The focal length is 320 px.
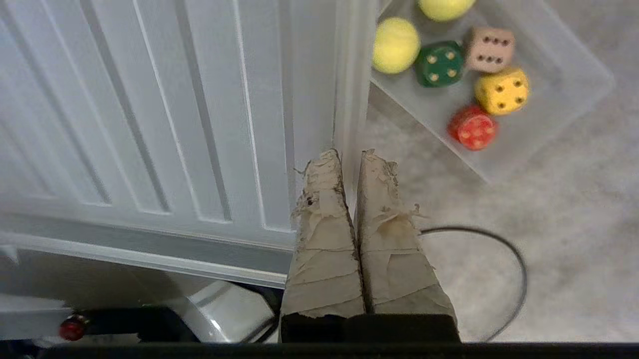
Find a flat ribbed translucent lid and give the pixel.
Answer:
(150,109)

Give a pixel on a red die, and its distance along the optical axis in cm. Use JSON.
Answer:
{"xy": [473, 128], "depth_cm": 41.9}

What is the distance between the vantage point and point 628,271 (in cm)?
54.7

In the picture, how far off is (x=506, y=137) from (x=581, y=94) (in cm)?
9.5

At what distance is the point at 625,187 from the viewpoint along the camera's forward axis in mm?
487

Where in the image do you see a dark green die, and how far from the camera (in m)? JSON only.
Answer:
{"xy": [440, 64], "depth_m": 0.386}

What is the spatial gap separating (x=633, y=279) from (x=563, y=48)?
17.78 inches

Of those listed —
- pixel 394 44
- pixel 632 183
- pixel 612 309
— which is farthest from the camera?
pixel 612 309

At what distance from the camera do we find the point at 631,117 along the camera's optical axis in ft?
1.461

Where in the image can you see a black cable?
(509, 244)

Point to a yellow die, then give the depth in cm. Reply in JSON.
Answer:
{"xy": [502, 91], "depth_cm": 39.6}

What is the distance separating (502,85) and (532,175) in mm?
181

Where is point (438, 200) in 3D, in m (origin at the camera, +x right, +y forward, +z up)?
(0.193, 0.522, -0.033)

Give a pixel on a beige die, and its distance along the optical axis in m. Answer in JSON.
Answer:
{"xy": [488, 50], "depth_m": 0.378}

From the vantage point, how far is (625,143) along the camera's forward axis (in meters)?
0.461

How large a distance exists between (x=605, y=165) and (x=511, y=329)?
0.352 m

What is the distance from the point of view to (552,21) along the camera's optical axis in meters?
0.376

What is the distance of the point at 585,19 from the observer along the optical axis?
0.402 m

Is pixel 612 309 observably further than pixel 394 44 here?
Yes

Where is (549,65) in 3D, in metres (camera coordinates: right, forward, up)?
(0.304, 0.417, 0.152)

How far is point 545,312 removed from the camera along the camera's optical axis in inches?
23.59

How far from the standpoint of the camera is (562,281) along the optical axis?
56.6 centimetres

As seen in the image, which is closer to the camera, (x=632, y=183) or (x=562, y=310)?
(x=632, y=183)
